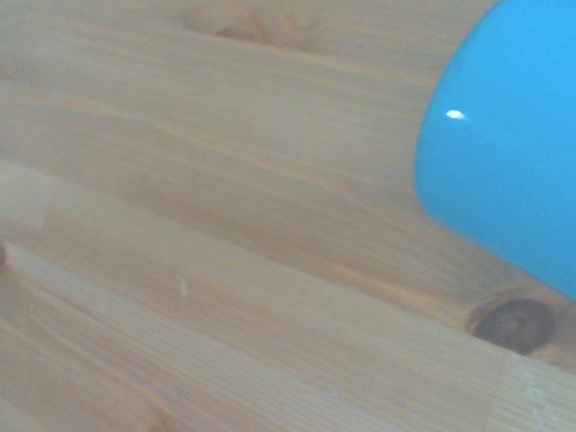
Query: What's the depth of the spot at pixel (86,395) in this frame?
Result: 39.7 cm
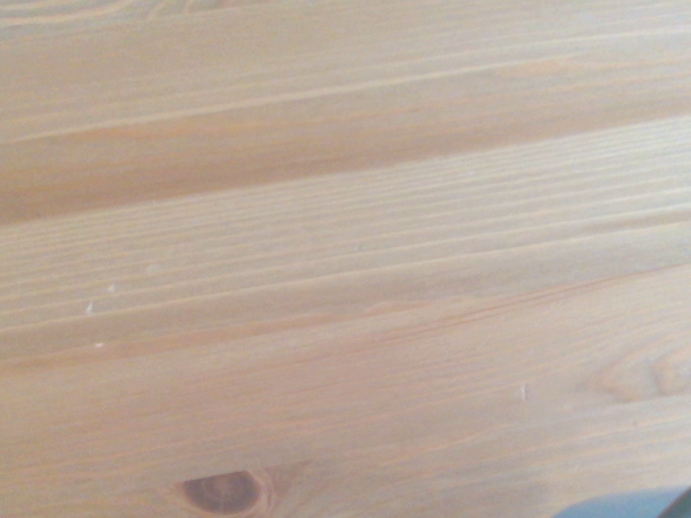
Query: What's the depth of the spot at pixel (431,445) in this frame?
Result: 27.6 cm
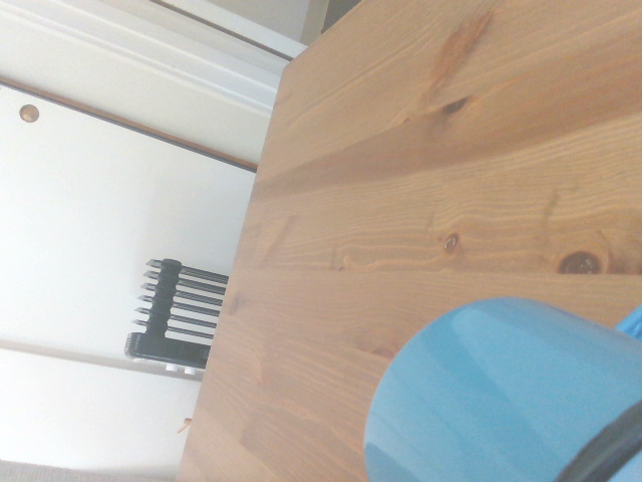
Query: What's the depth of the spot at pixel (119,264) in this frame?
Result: 213.7 cm
